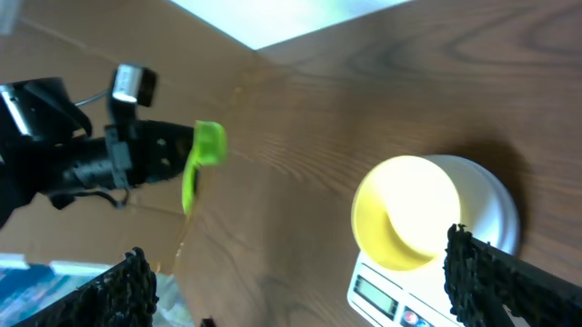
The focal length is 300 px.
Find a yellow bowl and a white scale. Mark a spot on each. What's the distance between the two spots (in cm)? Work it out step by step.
Yellow bowl: at (406, 205), depth ~ 33.8 cm
White scale: at (396, 298), depth ~ 33.9 cm
Offset in the image plane ~ 10.8 cm
Depth offset = 33.9 - 33.8 = 0.1 cm
Distance = sqrt(offset in the image plane**2 + depth offset**2) = sqrt(10.8**2 + 0.1**2) = 10.8 cm
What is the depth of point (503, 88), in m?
0.336
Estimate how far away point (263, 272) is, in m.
0.590
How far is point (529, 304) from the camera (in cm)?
6.1
